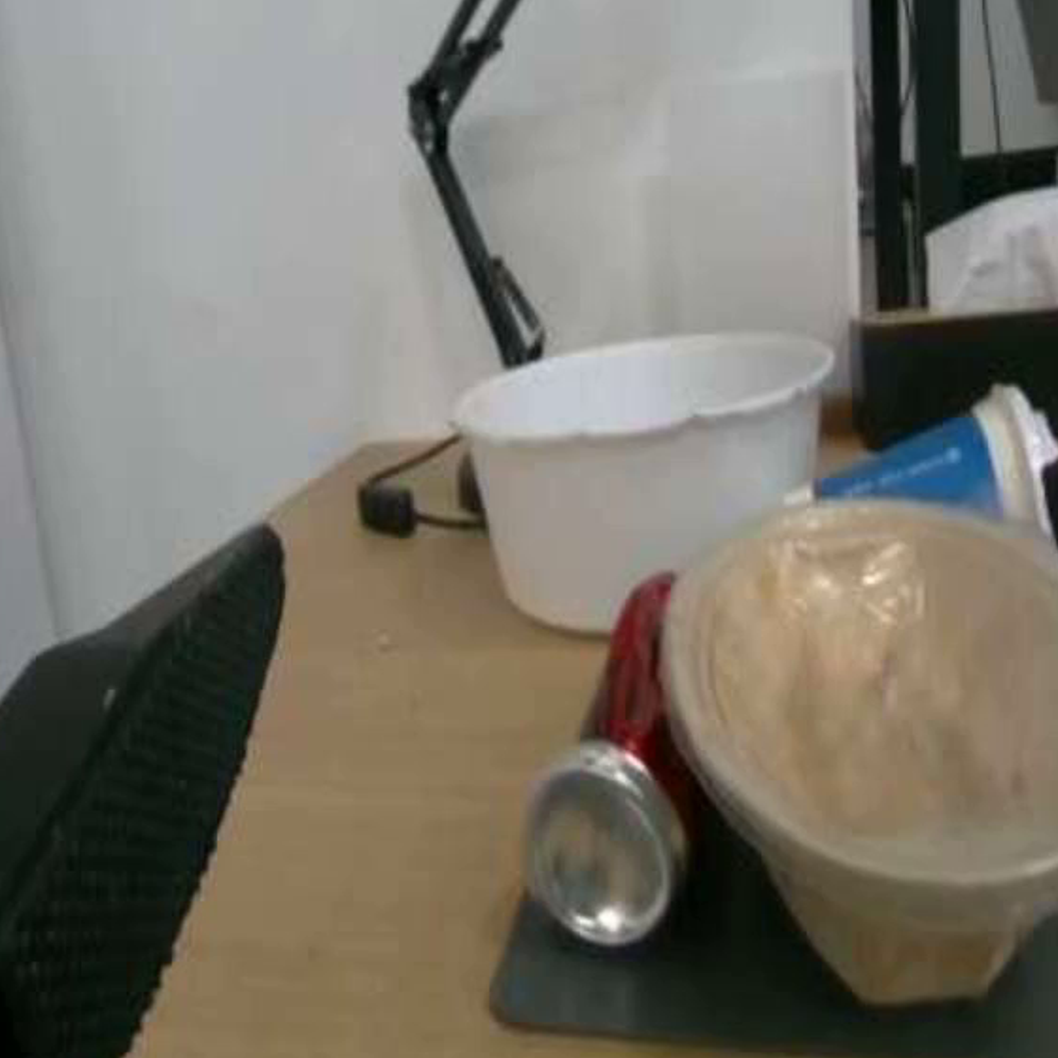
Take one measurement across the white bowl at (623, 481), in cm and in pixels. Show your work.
True size: about 18.0 cm
Edge pixels: (486, 521), (817, 426)
Size in the image = sqrt((817 - 486)^2 + (521 - 426)^2) = 344 px
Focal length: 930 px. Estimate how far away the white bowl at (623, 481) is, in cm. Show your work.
Distance from the camera = focal length * true size / size in the image = 930 * 18.0 / 344 = 48.7 cm
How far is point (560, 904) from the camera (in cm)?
28.0
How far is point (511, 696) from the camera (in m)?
0.445
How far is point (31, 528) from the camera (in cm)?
99.8
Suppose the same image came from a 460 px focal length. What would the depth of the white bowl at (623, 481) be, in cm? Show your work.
Distance from the camera = focal length * true size / size in the image = 460 * 18.0 / 344 = 24.1 cm
